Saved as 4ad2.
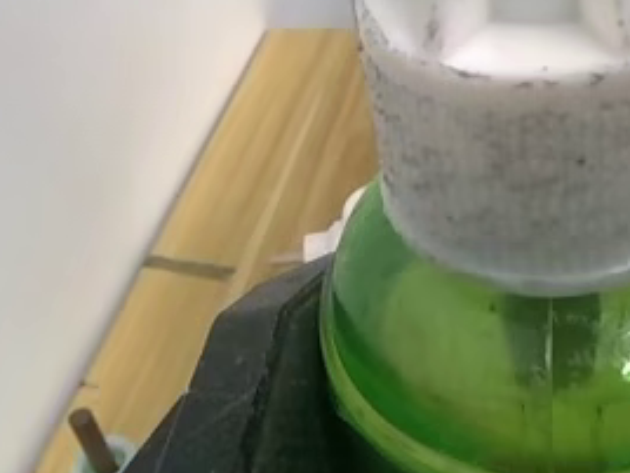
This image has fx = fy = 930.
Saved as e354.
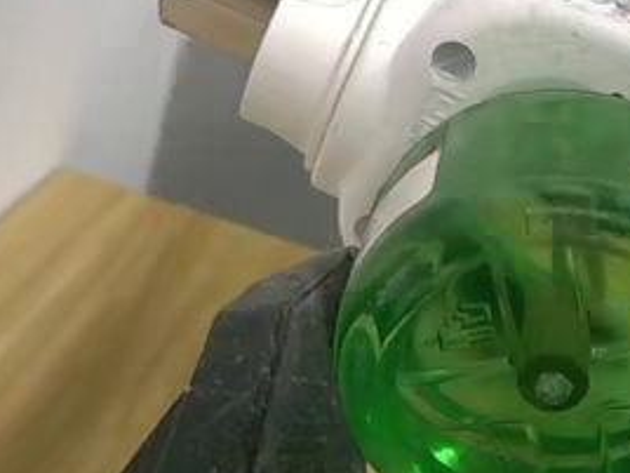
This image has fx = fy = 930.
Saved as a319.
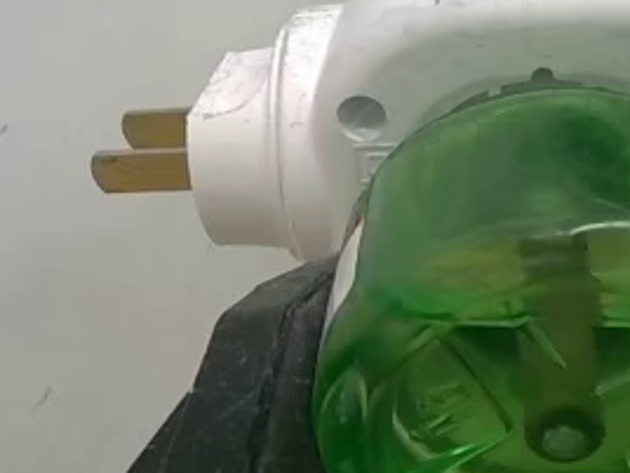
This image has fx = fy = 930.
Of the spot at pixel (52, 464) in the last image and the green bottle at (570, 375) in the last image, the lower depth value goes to the green bottle at (570, 375) in the last image.
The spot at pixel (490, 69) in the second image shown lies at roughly 11.3 cm from the camera.
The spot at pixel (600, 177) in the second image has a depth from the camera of 8.1 cm.
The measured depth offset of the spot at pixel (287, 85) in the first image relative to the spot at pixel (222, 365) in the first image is 41.3 cm.
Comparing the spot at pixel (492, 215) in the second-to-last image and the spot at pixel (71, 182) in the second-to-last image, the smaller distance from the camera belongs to the spot at pixel (492, 215) in the second-to-last image.
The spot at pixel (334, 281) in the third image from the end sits 7.9 cm from the camera.
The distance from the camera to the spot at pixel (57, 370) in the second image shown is 42.6 cm.
